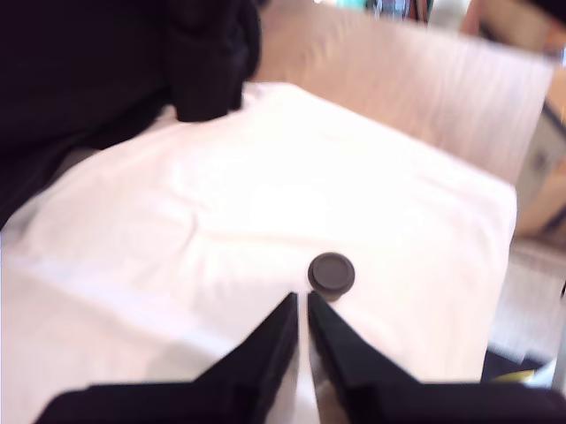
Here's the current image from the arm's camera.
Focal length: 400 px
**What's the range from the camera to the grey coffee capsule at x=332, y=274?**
The depth is 316 mm.

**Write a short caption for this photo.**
Gripper reaching toward a small dark object

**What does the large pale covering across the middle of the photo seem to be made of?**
fabric

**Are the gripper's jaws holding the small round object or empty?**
empty

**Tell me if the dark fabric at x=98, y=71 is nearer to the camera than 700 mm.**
Yep

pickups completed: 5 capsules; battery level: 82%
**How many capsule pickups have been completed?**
5 capsules

